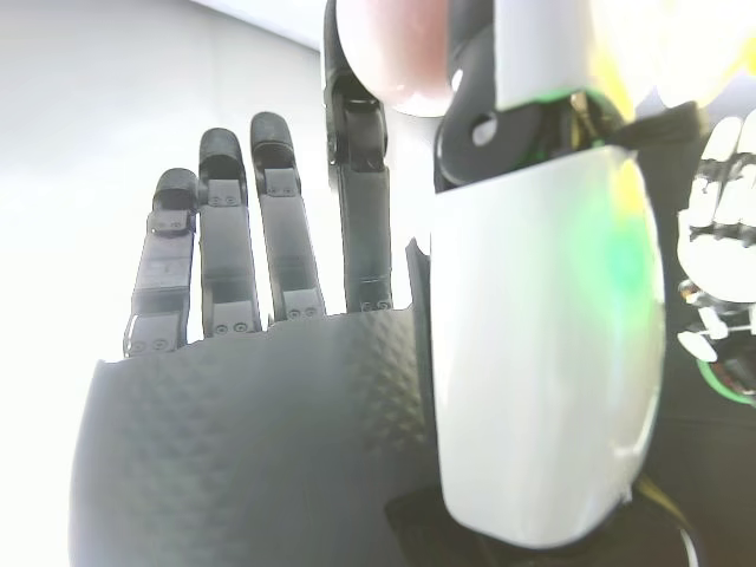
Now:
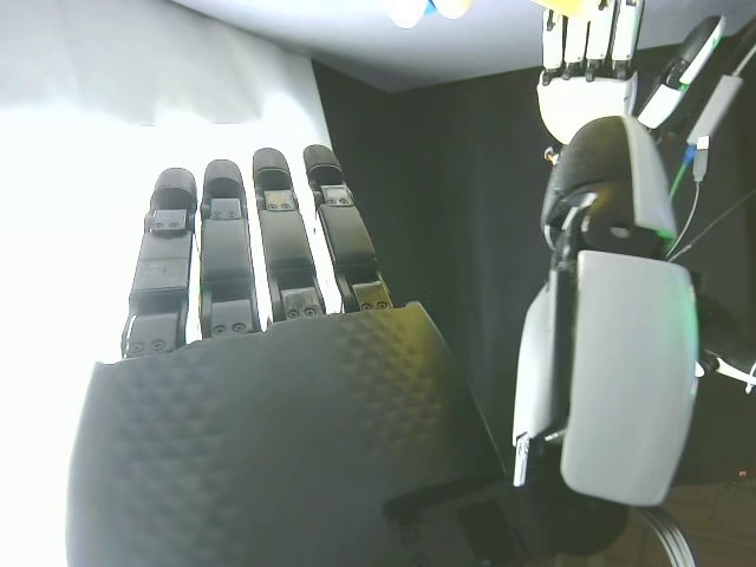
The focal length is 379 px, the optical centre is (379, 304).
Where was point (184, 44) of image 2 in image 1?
[324, 124]
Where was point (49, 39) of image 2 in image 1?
[192, 124]
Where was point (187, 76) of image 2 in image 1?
[321, 158]
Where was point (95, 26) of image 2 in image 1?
[238, 109]
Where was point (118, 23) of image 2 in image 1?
[262, 104]
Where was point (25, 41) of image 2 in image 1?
[169, 128]
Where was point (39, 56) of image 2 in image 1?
[180, 142]
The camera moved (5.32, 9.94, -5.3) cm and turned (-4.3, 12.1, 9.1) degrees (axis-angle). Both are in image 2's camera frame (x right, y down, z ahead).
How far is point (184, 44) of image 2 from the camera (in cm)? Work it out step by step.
Same point in image 1: (324, 124)
Lens distortion: too large to triangulate
Depth by eye ≈ 43.8 cm
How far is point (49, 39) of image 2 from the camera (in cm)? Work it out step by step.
Same point in image 1: (192, 124)
Lens distortion: too large to triangulate
Depth by eye ≈ 32.8 cm
